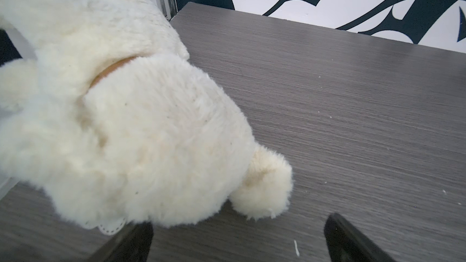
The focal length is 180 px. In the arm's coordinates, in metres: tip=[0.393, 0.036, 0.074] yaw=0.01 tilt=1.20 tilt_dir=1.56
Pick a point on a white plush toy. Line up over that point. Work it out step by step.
White plush toy: at (110, 105)
Going straight down, the gripper lands at: (228, 248)
Gap right in the picture ≈ -0.065 m
Gap up in the picture ≈ 0.041 m
Picture right, in the arm's axes = (cos(yaw), sin(yaw)) = (cos(0.01), sin(0.01)) = (1.000, 0.010)
Picture up, in the arm's axes = (-sin(yaw), cos(yaw)) = (-0.010, 1.000)
Move = gap right × picture right + gap up × picture up = -0.065 × (1.000, 0.010) + 0.041 × (-0.010, 1.000) = (-0.065, 0.040) m
Target = tip + move = (0.393, 0.036) + (-0.065, 0.040) = (0.328, 0.076) m
Length of the move = √((-0.065)² + 0.040²) = 0.076 m
Lined up to begin with (within 0.02 m)? 0.076 ≥ 0.02, so no
